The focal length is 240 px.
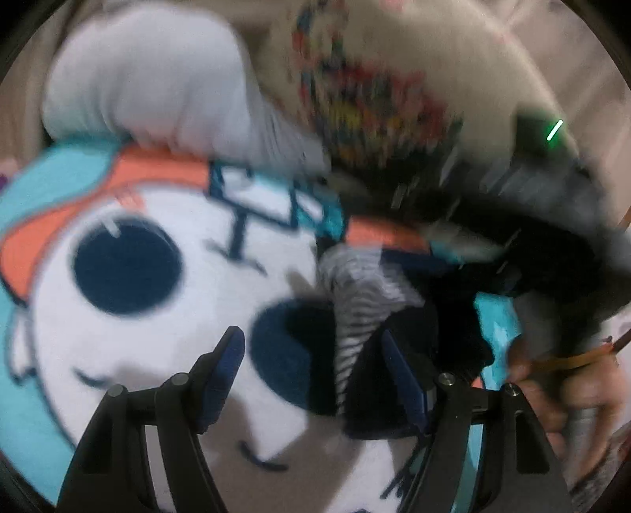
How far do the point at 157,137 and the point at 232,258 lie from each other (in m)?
0.15

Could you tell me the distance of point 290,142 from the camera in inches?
9.07

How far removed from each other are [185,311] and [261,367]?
0.229 ft

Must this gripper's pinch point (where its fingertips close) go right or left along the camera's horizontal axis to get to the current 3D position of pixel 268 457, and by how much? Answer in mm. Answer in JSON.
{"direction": "left", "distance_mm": 30}

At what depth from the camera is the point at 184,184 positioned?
233mm

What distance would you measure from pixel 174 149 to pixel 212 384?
0.23 m

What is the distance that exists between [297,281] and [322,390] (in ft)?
0.32

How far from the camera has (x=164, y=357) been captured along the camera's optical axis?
0.13m

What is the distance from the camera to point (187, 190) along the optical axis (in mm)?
229

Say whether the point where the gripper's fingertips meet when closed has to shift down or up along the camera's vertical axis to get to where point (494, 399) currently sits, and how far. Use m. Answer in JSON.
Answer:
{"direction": "down", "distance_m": 0.017}

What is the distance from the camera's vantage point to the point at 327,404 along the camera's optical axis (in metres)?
0.16

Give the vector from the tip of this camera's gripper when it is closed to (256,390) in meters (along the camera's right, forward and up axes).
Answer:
(-0.040, 0.018, -0.051)

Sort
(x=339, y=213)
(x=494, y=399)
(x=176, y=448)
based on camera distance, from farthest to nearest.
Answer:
(x=339, y=213), (x=494, y=399), (x=176, y=448)

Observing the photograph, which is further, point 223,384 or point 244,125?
point 244,125

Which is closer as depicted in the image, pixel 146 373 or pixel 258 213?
pixel 146 373

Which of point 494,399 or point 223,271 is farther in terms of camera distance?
point 223,271

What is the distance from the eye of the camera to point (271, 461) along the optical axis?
119mm

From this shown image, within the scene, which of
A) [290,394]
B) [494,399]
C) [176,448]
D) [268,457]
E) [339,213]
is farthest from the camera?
[339,213]

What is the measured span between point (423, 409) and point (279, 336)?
0.13 meters

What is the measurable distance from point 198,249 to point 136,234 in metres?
0.06

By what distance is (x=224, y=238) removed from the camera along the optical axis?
21.4cm

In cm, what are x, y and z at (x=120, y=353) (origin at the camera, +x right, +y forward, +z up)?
(-13.2, 11.8, -6.0)

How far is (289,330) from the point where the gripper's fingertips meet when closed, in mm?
62

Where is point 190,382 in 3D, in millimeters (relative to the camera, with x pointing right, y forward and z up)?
(-43, 69, -41)

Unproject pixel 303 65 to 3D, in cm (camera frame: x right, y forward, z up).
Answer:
(-0.9, 15.1, 16.6)

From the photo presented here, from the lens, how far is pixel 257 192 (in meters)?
0.27

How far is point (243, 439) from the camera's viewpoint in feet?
0.40
